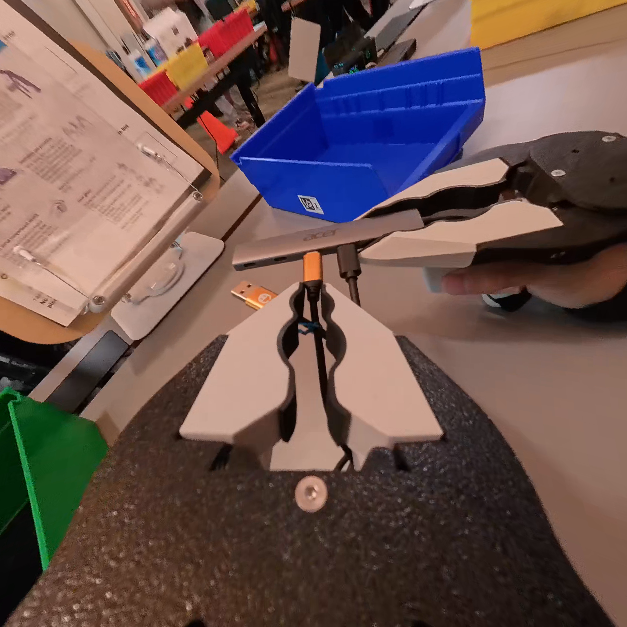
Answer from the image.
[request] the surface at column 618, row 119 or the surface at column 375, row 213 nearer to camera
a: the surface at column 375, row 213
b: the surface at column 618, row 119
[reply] a: the surface at column 375, row 213
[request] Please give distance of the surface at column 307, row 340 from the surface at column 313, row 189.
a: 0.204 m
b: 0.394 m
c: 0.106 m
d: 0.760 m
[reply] a: 0.204 m
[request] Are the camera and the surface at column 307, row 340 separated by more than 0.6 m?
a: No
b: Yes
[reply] a: No
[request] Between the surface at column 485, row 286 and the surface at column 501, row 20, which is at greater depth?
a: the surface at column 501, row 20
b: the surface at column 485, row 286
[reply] a: the surface at column 501, row 20
